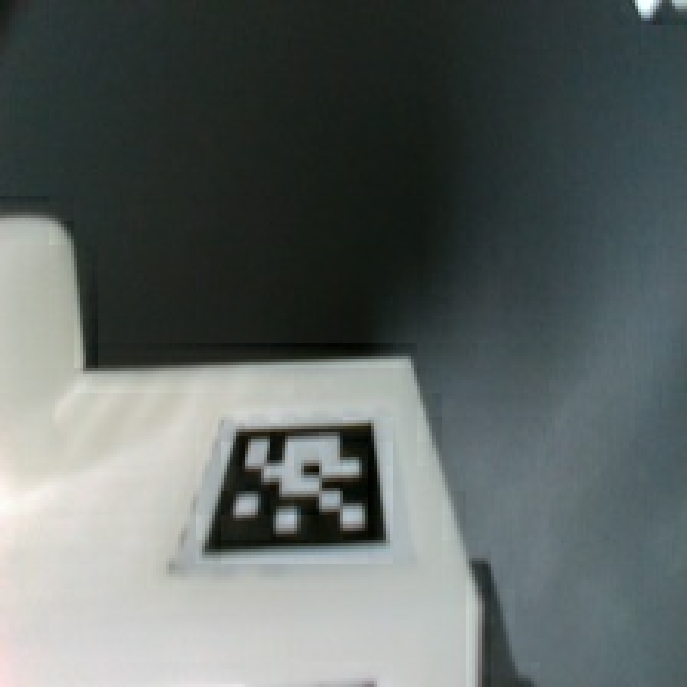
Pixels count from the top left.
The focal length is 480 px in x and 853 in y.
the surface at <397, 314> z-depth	4.1 in
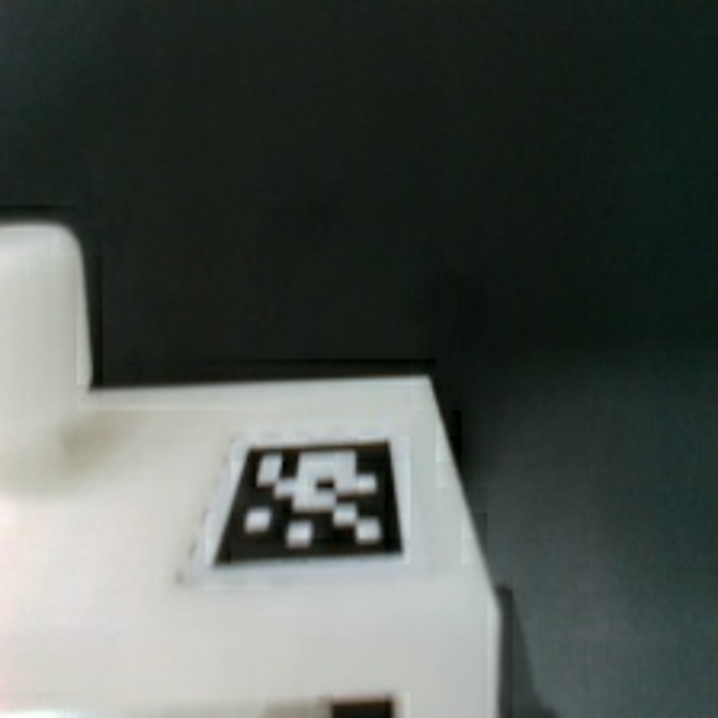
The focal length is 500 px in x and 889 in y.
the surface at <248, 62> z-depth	3.3 in
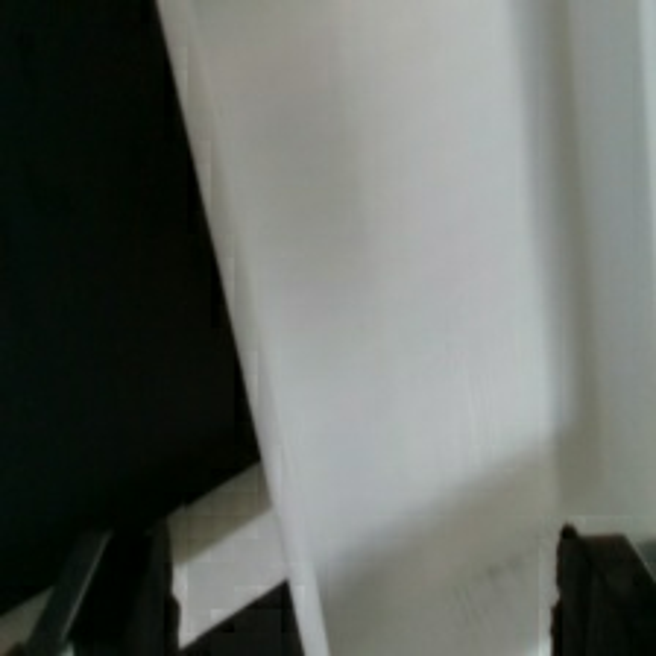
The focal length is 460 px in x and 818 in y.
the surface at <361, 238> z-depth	8.6 in
